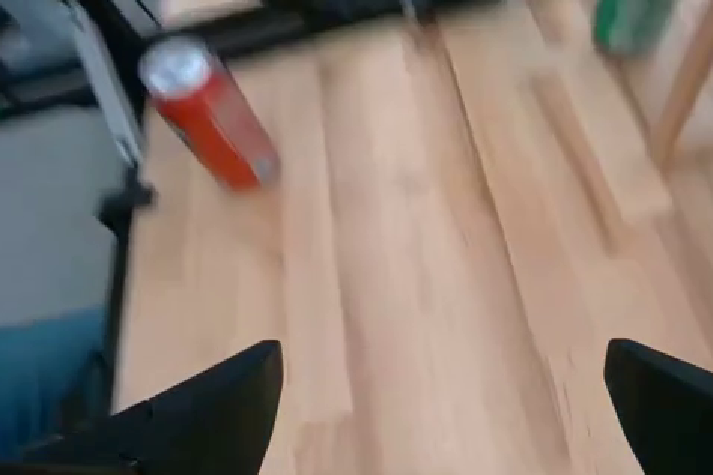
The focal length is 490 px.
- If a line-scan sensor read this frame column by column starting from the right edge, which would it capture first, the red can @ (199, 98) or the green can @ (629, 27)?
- the green can
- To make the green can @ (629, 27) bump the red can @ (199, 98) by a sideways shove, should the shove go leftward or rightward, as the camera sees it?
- leftward
